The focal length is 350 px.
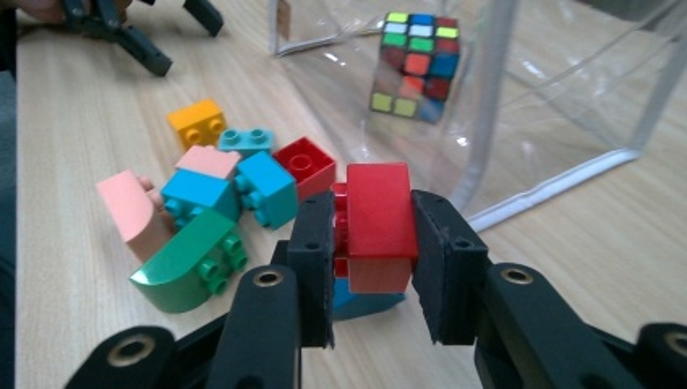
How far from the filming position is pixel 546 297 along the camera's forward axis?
63 millimetres

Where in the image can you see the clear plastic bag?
[566, 89]

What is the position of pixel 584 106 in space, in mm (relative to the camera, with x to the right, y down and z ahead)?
(205, -76, 297)

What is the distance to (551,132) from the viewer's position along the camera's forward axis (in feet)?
0.896

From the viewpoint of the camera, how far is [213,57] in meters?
0.333

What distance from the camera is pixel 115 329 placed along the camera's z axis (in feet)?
0.553

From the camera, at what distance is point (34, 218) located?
8.21 inches

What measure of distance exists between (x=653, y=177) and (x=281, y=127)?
26.8 cm

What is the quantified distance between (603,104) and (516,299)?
321 millimetres

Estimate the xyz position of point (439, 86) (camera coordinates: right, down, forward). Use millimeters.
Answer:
(70, -78, 252)

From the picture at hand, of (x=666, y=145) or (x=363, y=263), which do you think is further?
(x=666, y=145)

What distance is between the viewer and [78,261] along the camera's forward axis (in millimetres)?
191

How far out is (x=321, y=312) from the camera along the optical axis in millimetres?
74

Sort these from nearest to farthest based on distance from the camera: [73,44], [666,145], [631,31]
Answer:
[666,145] < [73,44] < [631,31]

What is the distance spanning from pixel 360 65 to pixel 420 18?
3.02 inches

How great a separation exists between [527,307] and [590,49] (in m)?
0.413

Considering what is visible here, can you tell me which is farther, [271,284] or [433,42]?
[433,42]

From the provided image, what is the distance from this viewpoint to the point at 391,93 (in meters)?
0.266
